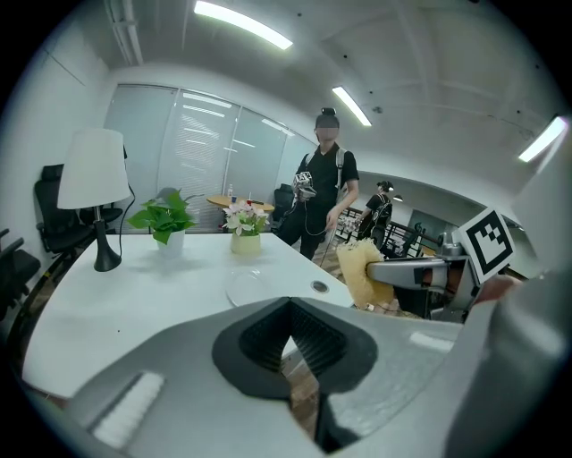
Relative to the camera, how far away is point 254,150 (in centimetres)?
220.4

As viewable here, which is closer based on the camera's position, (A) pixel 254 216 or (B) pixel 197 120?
(A) pixel 254 216

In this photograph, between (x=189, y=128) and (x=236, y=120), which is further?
(x=236, y=120)

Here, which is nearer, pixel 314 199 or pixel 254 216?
pixel 254 216

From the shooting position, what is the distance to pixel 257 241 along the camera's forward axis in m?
0.539

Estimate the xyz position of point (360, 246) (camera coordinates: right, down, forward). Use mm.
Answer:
(105, 23, 181)

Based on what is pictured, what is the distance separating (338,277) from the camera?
6.308 ft

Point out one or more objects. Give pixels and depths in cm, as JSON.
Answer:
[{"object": "pale plate", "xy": [253, 287], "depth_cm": 35.7}]

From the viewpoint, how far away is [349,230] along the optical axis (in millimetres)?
2689

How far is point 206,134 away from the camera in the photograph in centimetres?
165.6

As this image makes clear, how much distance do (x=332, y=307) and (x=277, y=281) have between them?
1.160 ft

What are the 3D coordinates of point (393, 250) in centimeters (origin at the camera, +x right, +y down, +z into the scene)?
(198.8, 37.8, 214.6)

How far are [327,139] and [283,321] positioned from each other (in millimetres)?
1087

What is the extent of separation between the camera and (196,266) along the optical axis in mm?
367

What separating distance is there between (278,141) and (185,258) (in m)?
2.742

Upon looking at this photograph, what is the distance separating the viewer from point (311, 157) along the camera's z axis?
0.977 m

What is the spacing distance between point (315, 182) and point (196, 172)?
1937 millimetres

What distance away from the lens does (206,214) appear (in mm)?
2111
